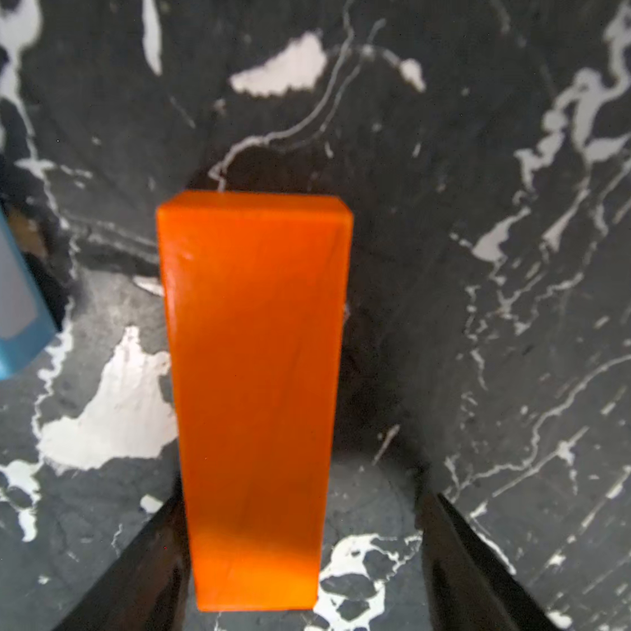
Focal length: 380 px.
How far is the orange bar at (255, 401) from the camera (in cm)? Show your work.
Real size ≈ 2.8 cm
Edge pixels: (174, 401), (335, 401)
Size in pixels = 335 − 174 = 161 px
Distance = focal length × real size / size in pixels = 380 × 2.8 / 161 = 6.6 cm
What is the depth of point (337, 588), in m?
0.111
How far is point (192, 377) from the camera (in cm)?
6.3
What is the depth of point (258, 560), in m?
0.081
